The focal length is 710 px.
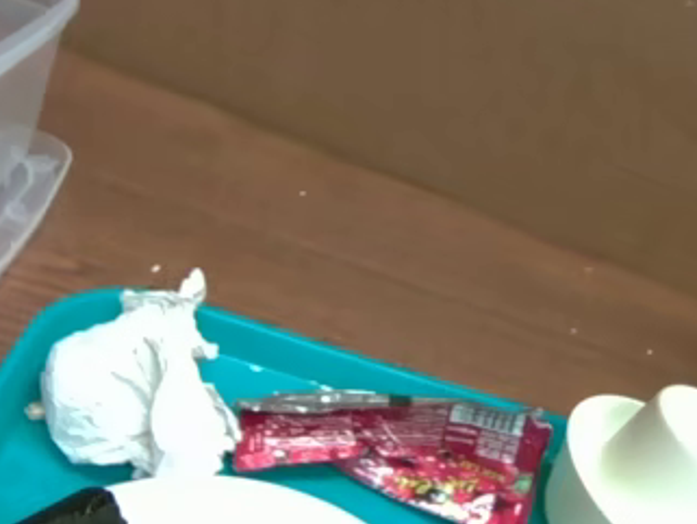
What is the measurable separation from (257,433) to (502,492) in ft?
0.369

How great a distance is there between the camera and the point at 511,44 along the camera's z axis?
552mm

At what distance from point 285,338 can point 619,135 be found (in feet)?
1.234

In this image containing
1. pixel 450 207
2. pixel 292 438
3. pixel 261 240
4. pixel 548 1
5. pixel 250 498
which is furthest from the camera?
pixel 450 207

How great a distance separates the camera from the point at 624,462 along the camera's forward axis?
11.84 inches

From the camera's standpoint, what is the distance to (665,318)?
1.930ft

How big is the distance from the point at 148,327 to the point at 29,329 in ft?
0.182

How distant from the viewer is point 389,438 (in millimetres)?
318

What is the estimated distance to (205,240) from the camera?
437mm

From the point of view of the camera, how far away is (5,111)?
341 millimetres

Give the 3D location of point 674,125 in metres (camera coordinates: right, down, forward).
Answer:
(0.281, -0.119, 0.576)

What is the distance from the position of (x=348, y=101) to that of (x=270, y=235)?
170 mm

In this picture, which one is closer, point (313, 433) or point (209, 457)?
point (209, 457)

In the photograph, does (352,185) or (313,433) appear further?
(352,185)

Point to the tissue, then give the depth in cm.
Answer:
[124,390], 27.9 cm

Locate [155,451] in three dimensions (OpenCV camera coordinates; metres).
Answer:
(-0.070, 0.070, 0.273)

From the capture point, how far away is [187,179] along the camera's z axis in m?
0.489

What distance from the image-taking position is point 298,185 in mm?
540
